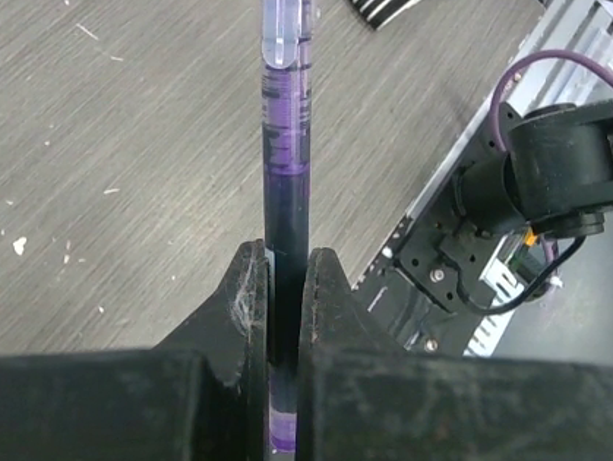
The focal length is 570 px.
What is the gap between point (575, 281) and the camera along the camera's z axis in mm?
533

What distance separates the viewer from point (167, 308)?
377mm

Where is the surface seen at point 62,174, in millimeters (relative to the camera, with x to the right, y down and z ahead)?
(-157, -36, 362)

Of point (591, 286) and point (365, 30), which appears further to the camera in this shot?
point (591, 286)

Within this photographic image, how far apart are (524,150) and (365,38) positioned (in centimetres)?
17.8

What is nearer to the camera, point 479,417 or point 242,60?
point 479,417

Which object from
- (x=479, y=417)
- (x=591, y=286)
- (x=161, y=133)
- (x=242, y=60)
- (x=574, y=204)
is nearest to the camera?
(x=479, y=417)

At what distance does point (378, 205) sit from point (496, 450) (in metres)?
0.427

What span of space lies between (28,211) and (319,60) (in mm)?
248

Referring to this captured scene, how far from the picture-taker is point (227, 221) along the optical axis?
404 millimetres

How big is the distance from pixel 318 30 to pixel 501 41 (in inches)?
7.91

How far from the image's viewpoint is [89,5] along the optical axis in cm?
38.6

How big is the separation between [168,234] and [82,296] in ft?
0.220

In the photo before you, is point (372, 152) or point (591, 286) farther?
point (591, 286)

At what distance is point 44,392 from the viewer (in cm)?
3.6

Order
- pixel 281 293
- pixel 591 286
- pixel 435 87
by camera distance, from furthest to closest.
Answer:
pixel 591 286, pixel 435 87, pixel 281 293

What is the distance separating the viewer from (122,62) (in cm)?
39.0

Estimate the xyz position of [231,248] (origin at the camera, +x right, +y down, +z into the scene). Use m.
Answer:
(-0.052, 0.012, 0.402)

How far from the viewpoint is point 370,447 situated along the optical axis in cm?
3.6

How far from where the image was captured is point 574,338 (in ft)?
1.704

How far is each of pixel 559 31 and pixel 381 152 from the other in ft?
0.908

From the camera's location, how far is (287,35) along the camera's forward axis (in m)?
0.101

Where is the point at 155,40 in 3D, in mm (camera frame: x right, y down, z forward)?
(-109, -138, 403)
